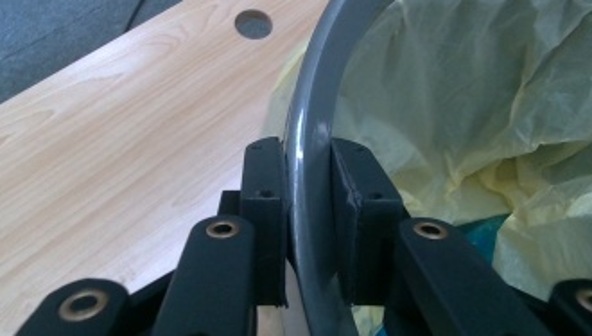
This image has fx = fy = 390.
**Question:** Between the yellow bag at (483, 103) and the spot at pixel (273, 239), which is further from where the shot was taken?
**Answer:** the yellow bag at (483, 103)

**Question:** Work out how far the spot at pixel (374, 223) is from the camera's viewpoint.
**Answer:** 8.2 cm

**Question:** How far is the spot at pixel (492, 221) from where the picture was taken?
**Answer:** 27.5 cm

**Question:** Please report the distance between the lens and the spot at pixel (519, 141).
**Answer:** 23.6 cm

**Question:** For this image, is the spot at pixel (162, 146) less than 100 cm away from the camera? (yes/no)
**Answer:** yes

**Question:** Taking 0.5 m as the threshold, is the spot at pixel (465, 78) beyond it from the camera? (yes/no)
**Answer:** no

